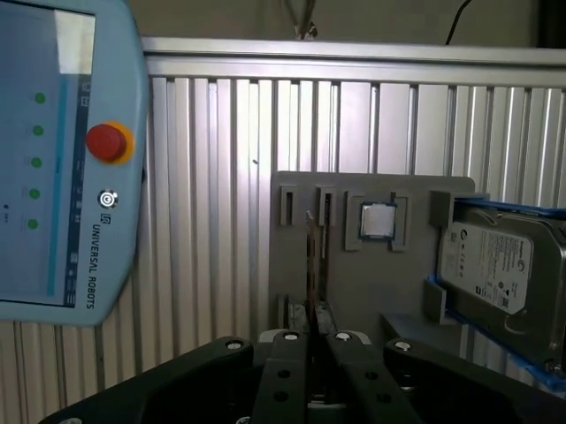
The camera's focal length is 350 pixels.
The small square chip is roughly 3.4 centimetres across.
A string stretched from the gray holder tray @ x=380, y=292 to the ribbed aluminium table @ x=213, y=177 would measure 20.7 centimetres.
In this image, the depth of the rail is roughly 34.1 centimetres.
